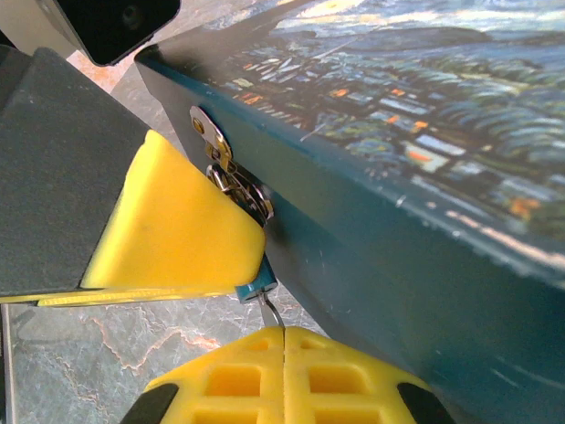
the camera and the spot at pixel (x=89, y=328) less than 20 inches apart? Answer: Yes.
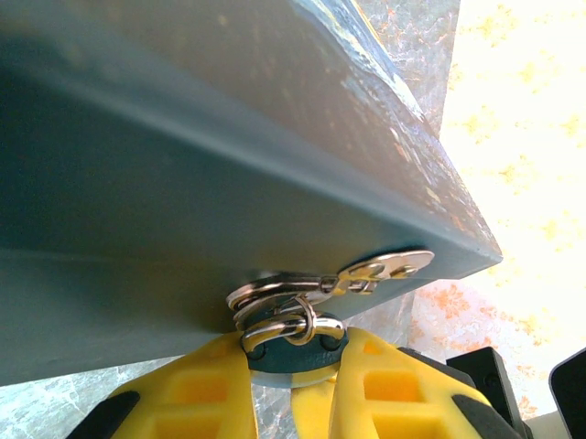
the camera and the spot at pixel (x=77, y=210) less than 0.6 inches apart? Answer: No.
